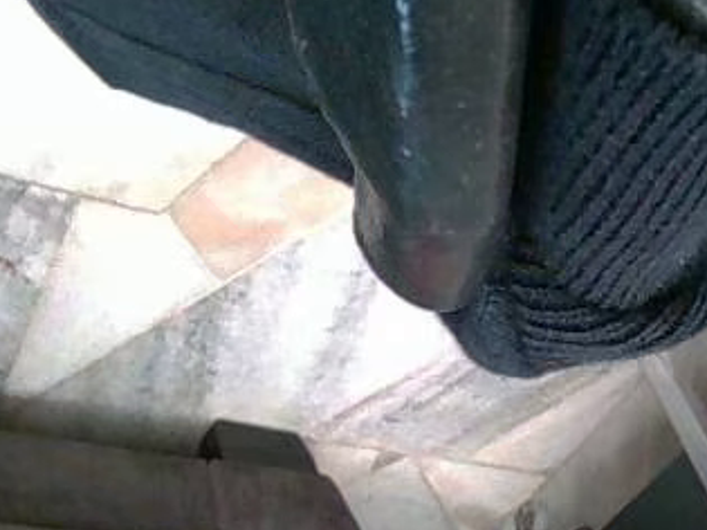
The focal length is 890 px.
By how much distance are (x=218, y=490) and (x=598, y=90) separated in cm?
95.8

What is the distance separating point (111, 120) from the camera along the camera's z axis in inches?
32.80

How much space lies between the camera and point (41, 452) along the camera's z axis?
0.911m

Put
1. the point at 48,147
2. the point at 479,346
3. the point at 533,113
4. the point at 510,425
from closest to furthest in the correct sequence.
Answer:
the point at 533,113 → the point at 479,346 → the point at 48,147 → the point at 510,425

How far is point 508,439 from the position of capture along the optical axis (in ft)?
4.145

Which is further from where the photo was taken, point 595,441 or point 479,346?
point 595,441

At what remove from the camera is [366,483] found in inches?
48.87

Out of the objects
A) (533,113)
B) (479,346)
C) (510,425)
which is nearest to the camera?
(533,113)

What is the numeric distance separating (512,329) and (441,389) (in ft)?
3.556

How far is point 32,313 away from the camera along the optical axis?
3.076 ft

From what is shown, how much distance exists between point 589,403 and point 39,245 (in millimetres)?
754

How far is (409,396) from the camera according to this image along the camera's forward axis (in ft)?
3.762

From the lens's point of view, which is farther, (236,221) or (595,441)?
(595,441)

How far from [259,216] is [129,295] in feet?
0.507

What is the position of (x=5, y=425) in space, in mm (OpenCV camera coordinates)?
(-367, 174, 1015)

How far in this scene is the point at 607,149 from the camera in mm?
63

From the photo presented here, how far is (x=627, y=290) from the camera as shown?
77 millimetres

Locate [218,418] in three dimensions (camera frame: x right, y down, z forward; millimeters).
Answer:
(-156, 182, 1086)

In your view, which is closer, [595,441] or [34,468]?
[34,468]

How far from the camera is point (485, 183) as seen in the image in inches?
2.66

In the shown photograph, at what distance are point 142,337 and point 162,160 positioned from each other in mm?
212

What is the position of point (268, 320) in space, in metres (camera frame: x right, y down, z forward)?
(-0.090, 0.061, 1.008)
